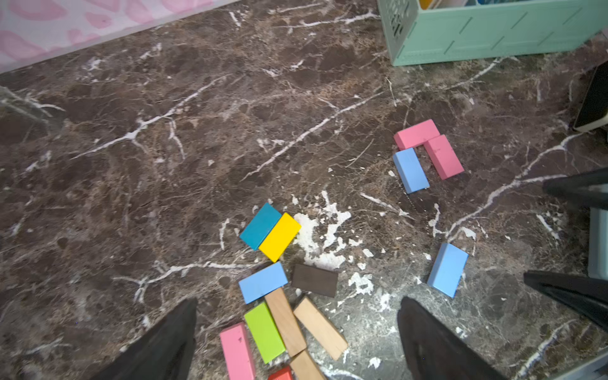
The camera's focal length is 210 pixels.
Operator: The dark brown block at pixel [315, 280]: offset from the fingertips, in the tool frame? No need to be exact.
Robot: Right: 2 centimeters / down: 14 centimeters / forward: 14 centimeters.
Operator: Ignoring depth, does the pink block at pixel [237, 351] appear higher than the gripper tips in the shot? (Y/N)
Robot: N.
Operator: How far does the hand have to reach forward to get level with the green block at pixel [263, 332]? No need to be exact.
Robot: 10 centimeters.
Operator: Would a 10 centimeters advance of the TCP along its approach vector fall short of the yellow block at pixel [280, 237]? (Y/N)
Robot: Y.
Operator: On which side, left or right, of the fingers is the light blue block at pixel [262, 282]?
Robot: Left.
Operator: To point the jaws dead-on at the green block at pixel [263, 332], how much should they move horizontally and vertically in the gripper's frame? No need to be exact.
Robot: Left: 4 centimeters / down: 19 centimeters.
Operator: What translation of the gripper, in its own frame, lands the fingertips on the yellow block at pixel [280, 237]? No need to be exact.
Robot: Left: 2 centimeters / down: 10 centimeters / forward: 18 centimeters.
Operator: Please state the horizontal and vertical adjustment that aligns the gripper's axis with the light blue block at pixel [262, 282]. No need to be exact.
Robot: Left: 5 centimeters / down: 14 centimeters.
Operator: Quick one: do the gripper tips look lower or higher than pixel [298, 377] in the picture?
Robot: Higher.
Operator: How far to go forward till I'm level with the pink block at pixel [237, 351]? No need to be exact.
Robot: 9 centimeters.
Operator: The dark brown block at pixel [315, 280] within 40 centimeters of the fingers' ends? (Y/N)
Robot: Y.
